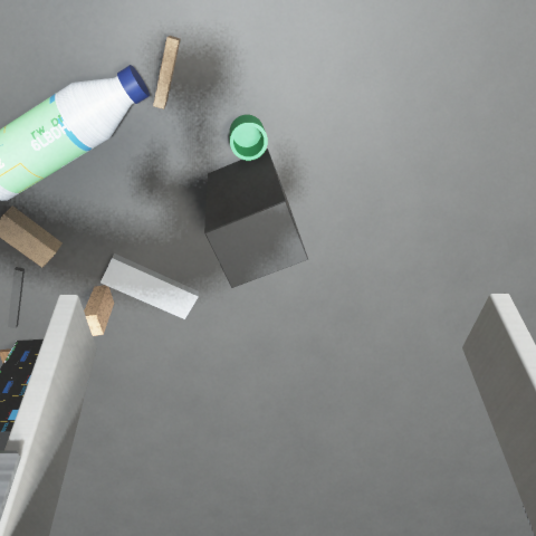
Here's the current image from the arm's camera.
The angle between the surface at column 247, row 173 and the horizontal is 90°.
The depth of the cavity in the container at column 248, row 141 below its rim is 0.035 m.
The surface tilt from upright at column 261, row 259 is 90°.
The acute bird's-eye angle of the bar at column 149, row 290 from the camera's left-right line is 31°.
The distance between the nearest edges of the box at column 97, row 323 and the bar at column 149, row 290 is 0.005 m.
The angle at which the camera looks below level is 61°.
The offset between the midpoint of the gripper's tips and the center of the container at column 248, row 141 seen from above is 0.040 m.
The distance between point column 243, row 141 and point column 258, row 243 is 0.152 m.
